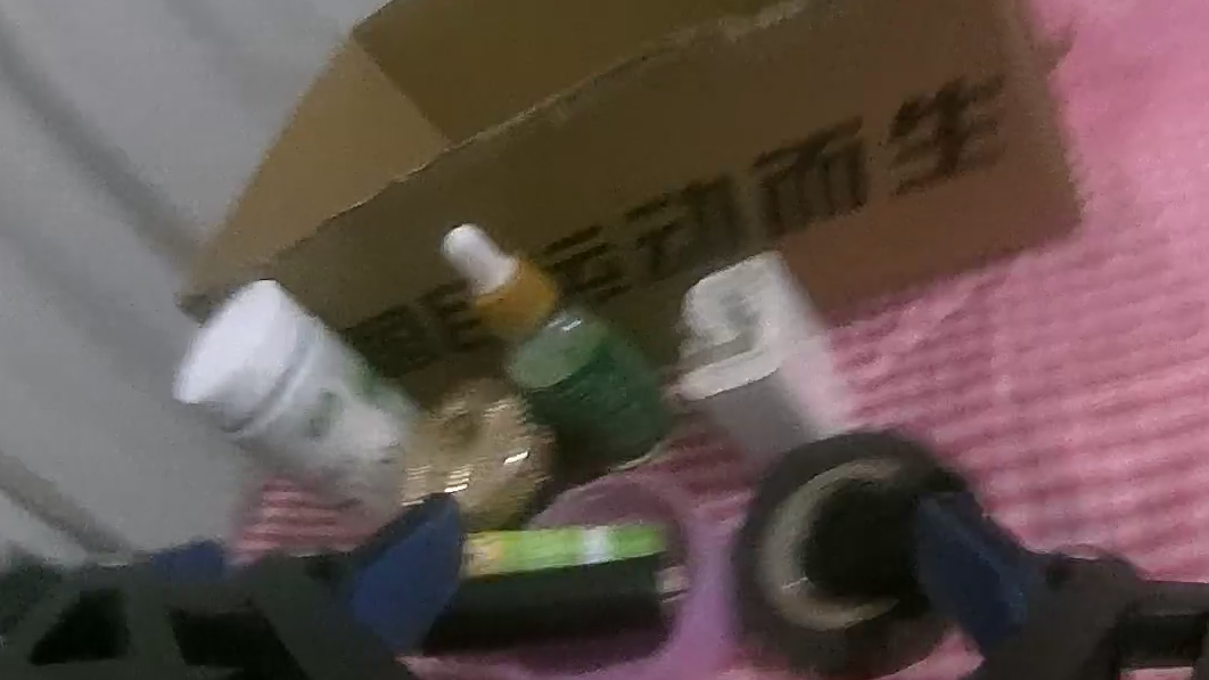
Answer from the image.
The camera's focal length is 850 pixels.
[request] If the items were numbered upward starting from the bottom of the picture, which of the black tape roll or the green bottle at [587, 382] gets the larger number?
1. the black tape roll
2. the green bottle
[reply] 2.
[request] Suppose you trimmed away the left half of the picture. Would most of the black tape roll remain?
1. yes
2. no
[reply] 1.
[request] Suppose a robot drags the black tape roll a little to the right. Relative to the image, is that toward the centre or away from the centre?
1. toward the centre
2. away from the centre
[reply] 2.
